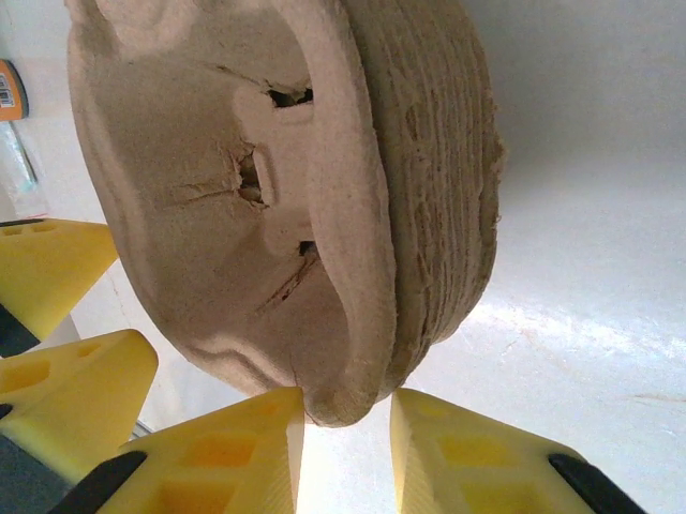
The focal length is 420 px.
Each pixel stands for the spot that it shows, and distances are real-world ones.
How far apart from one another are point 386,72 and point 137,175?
0.303ft

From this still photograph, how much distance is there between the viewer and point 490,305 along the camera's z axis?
156mm

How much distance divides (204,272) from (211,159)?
0.037m

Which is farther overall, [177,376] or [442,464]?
[177,376]

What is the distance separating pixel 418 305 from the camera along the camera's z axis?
7.4 centimetres

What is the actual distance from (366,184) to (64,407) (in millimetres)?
89

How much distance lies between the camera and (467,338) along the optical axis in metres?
0.167

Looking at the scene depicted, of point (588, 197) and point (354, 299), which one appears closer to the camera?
point (354, 299)

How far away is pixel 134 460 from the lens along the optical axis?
0.061 meters

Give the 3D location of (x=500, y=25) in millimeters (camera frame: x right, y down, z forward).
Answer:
(46, -67, 121)

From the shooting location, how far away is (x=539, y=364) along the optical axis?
0.497 feet

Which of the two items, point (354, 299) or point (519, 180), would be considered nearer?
point (354, 299)

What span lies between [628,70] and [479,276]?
0.068 m

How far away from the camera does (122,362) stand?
114mm

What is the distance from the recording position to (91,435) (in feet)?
0.338

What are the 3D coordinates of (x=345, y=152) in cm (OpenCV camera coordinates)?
(0.1, -1.6, 6.3)

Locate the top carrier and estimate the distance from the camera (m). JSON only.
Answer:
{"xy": [322, 214], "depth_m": 0.070}

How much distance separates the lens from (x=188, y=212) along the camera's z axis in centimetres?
13.3
